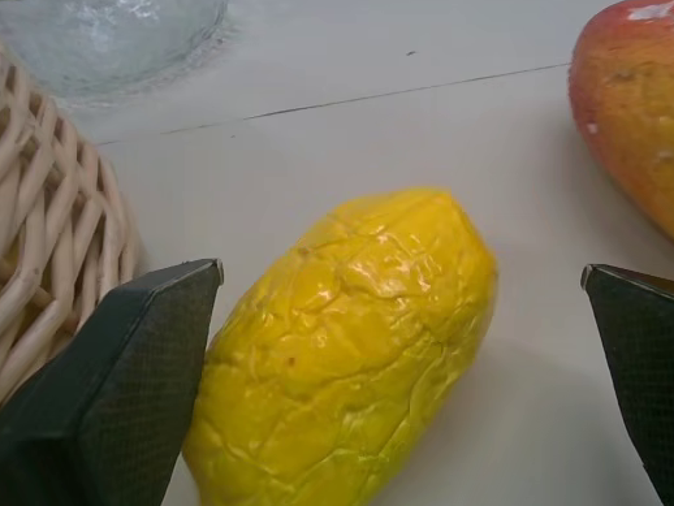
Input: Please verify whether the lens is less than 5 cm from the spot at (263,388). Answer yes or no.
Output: No
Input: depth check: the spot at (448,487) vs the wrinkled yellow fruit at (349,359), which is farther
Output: The spot at (448,487)
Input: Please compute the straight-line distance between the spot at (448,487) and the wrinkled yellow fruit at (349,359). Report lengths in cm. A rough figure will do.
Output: About 4 cm
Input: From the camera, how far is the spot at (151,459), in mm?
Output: About 70 mm
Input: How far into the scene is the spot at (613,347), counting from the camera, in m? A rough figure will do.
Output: About 0.09 m
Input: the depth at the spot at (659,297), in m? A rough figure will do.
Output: About 0.07 m
